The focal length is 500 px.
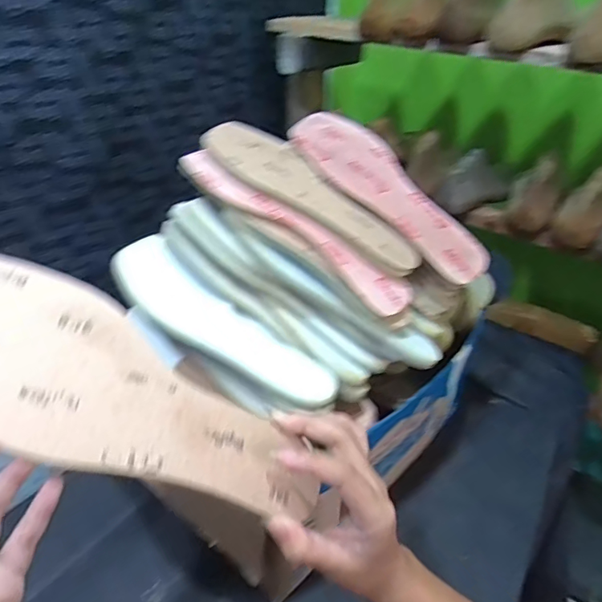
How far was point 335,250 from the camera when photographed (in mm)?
441

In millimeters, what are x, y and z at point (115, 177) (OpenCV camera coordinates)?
(-262, -174, 707)

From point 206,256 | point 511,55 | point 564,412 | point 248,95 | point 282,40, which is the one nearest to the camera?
point 206,256

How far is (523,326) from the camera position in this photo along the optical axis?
33.75 inches

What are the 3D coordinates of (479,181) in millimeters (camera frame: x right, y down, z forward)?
(256, -171, 715)

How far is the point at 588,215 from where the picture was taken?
61.9cm

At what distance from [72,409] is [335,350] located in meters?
0.253

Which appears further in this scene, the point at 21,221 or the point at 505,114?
the point at 505,114

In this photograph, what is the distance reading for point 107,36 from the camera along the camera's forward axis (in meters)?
0.619

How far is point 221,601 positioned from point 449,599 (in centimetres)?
23.1

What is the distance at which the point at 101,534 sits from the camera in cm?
51.1

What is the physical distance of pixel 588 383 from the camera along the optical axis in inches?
28.76

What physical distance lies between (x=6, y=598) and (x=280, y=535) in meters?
0.138

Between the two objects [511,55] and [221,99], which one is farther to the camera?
[221,99]

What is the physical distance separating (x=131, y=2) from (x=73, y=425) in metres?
0.595

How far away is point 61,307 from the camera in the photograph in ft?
0.861

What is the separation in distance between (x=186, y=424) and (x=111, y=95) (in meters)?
0.538

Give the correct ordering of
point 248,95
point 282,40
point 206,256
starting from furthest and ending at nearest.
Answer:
1. point 248,95
2. point 282,40
3. point 206,256

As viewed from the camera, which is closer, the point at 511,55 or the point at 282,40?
the point at 511,55

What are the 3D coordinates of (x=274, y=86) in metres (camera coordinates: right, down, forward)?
(-0.045, -0.371, 0.864)

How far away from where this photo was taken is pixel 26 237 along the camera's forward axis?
0.638m

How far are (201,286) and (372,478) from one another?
242 millimetres

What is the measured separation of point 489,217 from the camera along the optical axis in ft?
2.305
